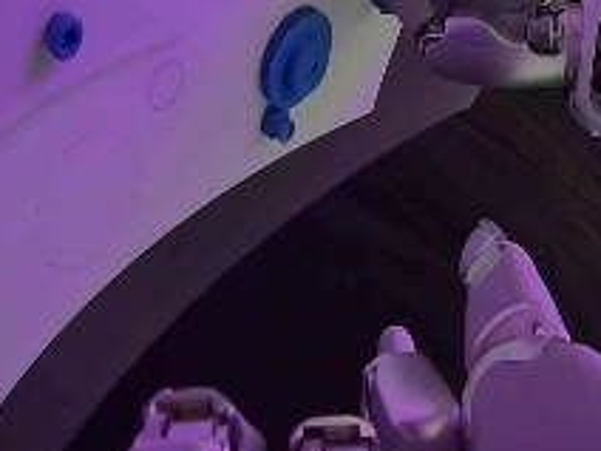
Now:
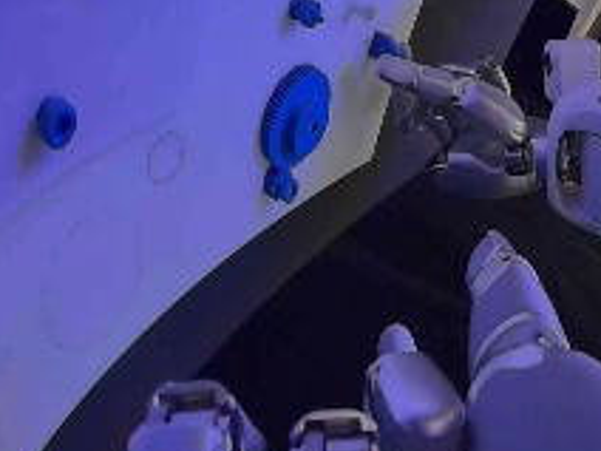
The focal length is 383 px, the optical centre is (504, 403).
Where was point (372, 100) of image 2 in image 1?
[375, 51]
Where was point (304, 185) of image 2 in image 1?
[302, 128]
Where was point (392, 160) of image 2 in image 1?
[392, 114]
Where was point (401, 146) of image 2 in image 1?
[400, 97]
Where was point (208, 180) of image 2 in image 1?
[206, 111]
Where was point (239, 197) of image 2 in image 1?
[236, 132]
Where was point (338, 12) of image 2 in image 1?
out of view
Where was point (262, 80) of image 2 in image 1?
[264, 18]
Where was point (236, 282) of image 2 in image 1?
[230, 220]
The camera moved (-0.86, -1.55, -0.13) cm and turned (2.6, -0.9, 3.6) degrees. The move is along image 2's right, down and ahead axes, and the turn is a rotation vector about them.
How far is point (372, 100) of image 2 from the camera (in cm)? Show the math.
Match in image 1: (375, 51)
Lens distortion: too large to triangulate
Estimated depth ≈ 30.8 cm
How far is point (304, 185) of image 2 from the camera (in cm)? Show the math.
Match in image 1: (302, 128)
Lens distortion: too large to triangulate
Estimated depth ≈ 28.9 cm
